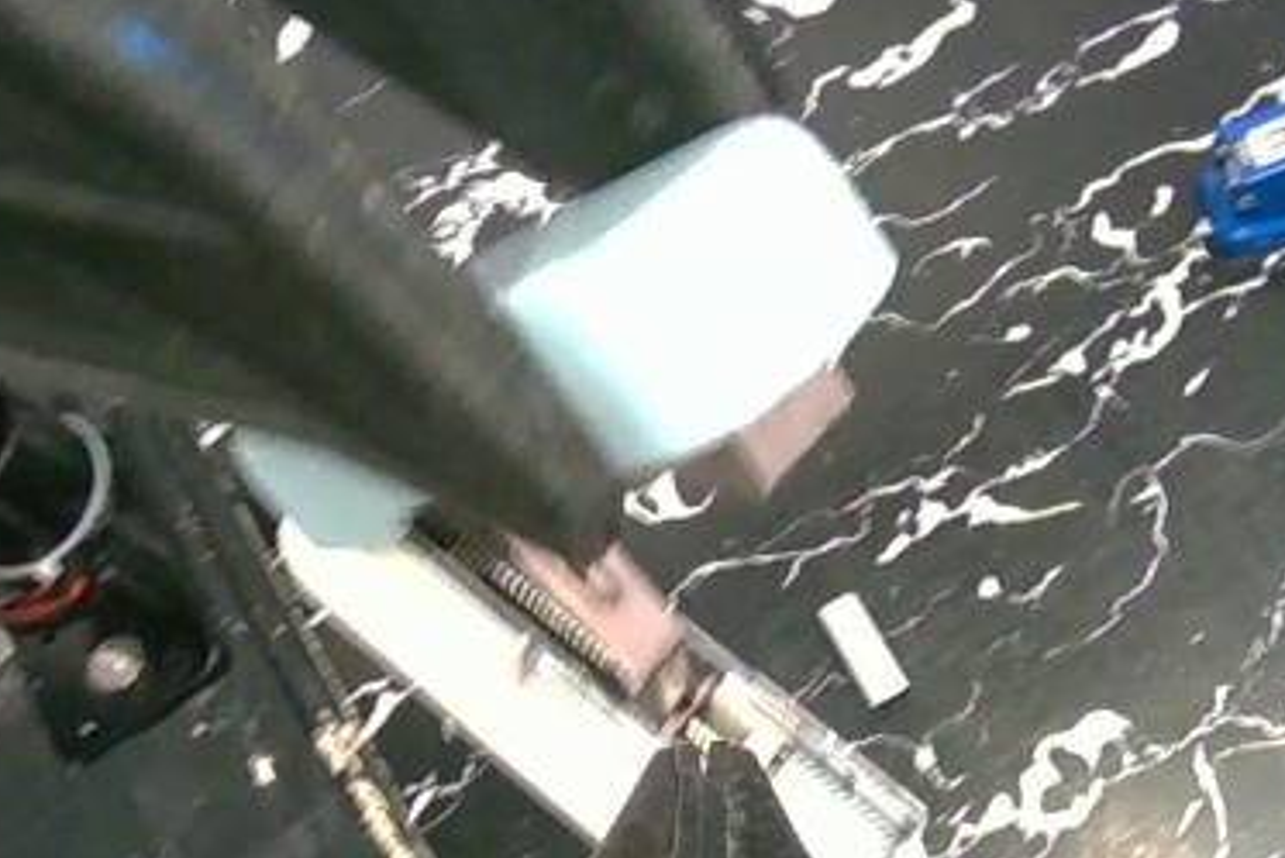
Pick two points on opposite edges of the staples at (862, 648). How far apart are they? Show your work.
Actual span ≈ 3.6 cm
Endpoints: (836, 602), (892, 701)
Apparent span = √((892 - 836)² + (701 - 602)²) = 114 px
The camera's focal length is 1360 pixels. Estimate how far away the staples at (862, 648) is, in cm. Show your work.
Distance = focal length × actual span / apparent span = 1360 × 3.6 / 114 = 42.9 cm
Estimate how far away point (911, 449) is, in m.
0.446
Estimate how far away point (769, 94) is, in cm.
11.8
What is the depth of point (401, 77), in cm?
14.3
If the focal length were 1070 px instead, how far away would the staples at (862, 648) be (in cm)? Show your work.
Distance = focal length × actual span / apparent span = 1070 × 3.6 / 114 = 33.8 cm
